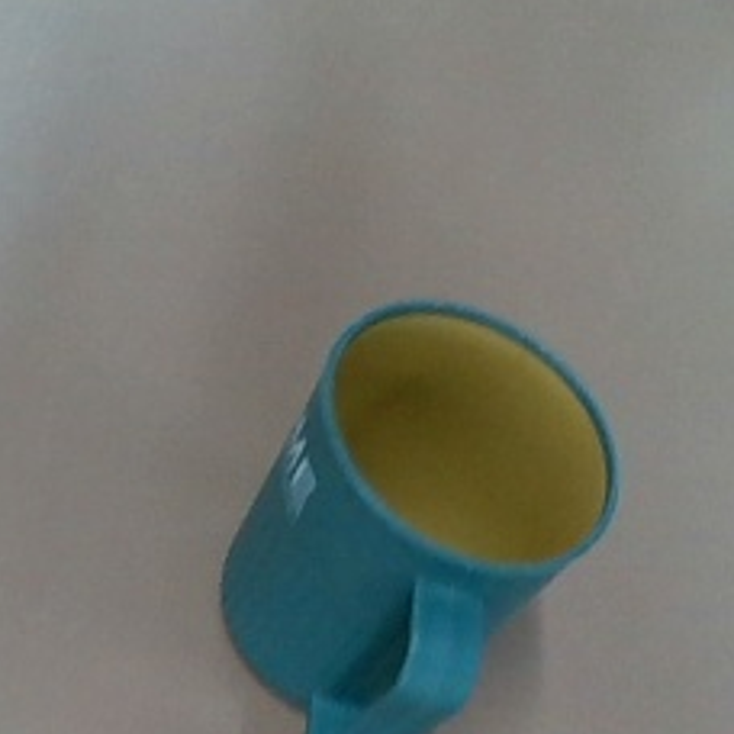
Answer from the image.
- length (the small teal ribbed mug at (445,474)): 0.116 metres
